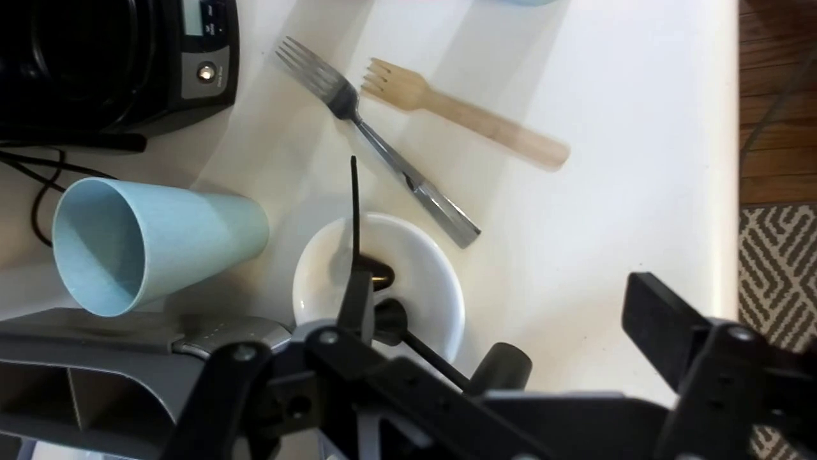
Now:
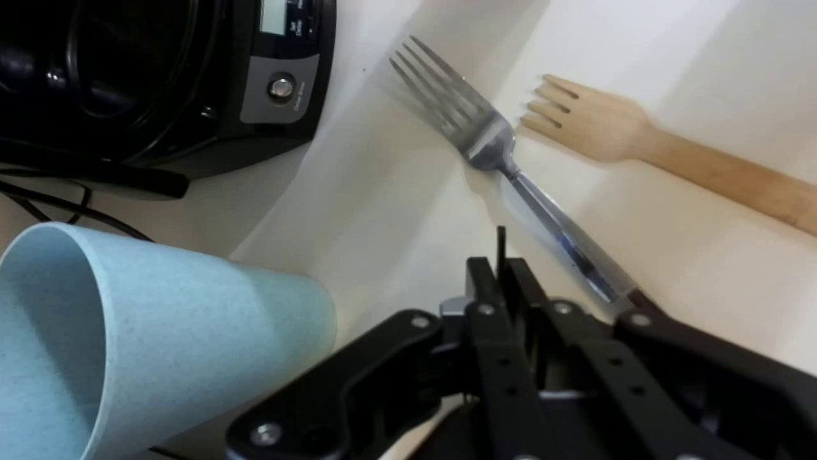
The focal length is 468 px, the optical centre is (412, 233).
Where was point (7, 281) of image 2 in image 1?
[64, 215]
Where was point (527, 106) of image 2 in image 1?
[364, 77]
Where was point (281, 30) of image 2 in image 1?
[200, 32]
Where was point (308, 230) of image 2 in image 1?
[241, 167]
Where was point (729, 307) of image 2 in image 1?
[468, 186]
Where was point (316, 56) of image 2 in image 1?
[227, 47]
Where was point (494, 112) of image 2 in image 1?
[346, 82]
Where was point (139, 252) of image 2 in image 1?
[145, 191]
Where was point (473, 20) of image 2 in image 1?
[328, 20]
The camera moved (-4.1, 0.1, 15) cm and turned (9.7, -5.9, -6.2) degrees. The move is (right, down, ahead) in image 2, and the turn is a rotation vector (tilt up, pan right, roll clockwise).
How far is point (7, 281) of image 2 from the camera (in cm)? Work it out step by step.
Same point in image 1: (64, 215)
Lens distortion: small
Corrected for the turn = (64, 215) rotated by (-9.7, 5.9, 6.2) degrees = (133, 260)
Shift in x = 133 - 7 = 126 px
Pixels from centre = 133 - 412 = -279 px
Depth = (focal length * move right - pixels from centre * move ahead) / shift = (468 * (-4.1) - (-279) * 15) / 126 = (-1918.8 - (-4185)) / 126 = 2266.2 / 126 = 18.0 cm
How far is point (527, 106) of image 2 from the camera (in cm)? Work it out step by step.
Same point in image 1: (364, 77)
Lens distortion: small
Corrected for the turn = (364, 77) rotated by (-9.7, 5.9, 6.2) degrees = (426, 160)
Shift in x = 426 - 527 = -101 px
Pixels from centre = 426 - 412 = 14 px
Depth = (focal length * move right - pixels from centre * move ahead) / shift = (468 * (-4.1) - 14 * 15) / (-101) = (-1918.8 - 210) / (-101) = -2128.8 / (-101) = 21.1 cm
